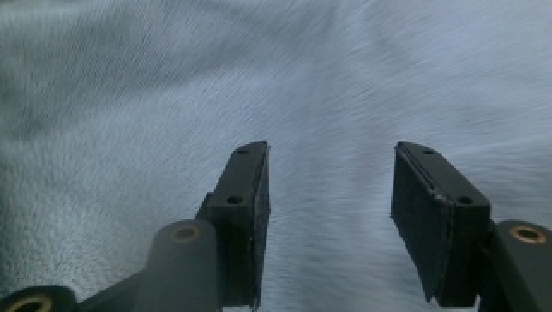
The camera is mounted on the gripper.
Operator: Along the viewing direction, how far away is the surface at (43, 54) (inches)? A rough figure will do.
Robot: ~9 inches
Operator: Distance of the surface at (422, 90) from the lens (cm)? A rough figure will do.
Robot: ~20 centimetres
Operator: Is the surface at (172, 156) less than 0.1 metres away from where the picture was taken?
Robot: no
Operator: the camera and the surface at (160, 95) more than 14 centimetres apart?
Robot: yes
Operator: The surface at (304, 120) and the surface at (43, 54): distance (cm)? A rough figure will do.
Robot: ~17 centimetres
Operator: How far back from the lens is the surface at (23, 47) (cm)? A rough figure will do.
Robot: ~24 centimetres
